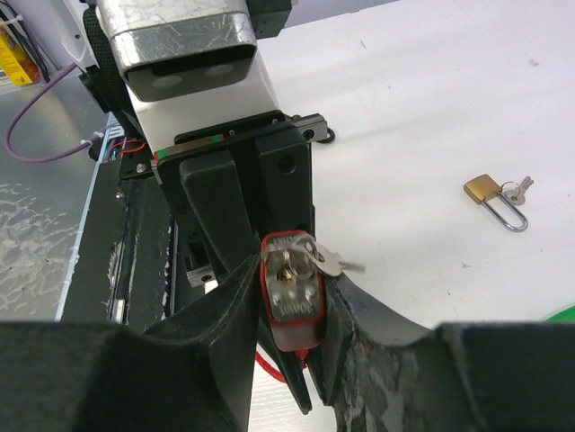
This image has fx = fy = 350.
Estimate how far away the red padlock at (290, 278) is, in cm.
12.1
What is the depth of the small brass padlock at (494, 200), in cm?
35.5
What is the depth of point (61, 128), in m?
0.61
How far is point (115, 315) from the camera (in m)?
0.38
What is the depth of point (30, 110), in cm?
66.8
